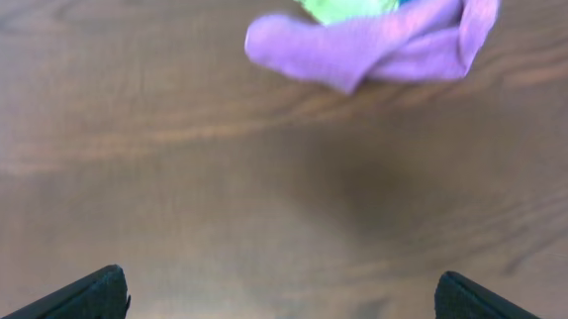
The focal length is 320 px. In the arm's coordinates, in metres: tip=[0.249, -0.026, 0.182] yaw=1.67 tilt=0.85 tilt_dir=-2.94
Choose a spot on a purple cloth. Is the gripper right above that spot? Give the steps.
Purple cloth: at (417, 44)
Spot straight below the gripper: (304, 309)
Error right in the picture: about 0.110 m
Error up in the picture: about 0.222 m
Picture right, in the arm's axes = (cos(yaw), sin(yaw)) = (cos(1.67), sin(1.67)) = (-0.099, 0.995)
Picture up, in the arm's axes = (-sin(yaw), cos(yaw)) = (-0.995, -0.099)
Move = error right * picture right + error up * picture up = 0.110 * (-0.099, 0.995) + 0.222 * (-0.995, -0.099) = (-0.232, 0.087) m
New position = tip + move = (0.249, -0.026) + (-0.232, 0.087) = (0.017, 0.061) m
Length of the move = sqrt((-0.232)^2 + 0.087^2) = 0.248 m
Lined up (within 0.02 m)? 0.248 >= 0.02, so no
